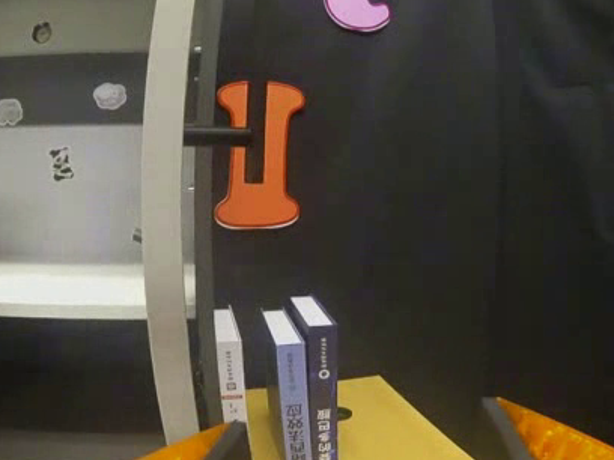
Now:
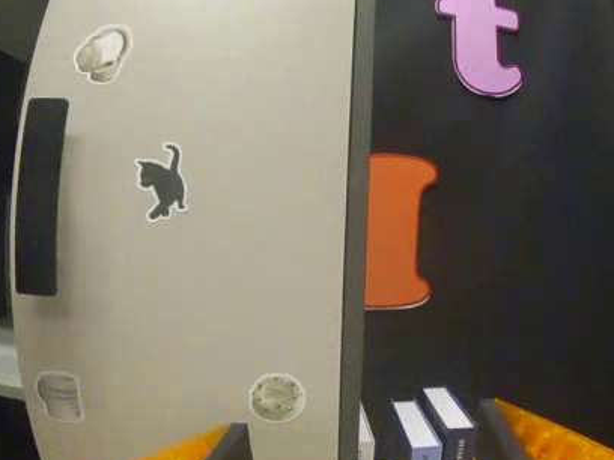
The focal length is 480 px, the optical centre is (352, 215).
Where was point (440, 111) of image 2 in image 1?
[309, 44]
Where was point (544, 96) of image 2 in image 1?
[410, 33]
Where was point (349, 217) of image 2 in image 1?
[196, 115]
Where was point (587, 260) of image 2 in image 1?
[450, 187]
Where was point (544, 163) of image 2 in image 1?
[407, 95]
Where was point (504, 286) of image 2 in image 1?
[369, 209]
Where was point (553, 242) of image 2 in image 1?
[415, 169]
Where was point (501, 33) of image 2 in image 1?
out of view
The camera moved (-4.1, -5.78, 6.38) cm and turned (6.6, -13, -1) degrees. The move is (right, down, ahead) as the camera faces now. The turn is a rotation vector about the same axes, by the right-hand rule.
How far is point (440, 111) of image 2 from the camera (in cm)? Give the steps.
Same point in image 1: (309, 44)
Lens distortion: too large to triangulate
Depth by eye ≈ 94.5 cm
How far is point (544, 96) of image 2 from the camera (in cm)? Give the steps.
Same point in image 1: (410, 33)
Lens distortion: too large to triangulate
Depth by eye ≈ 96.4 cm
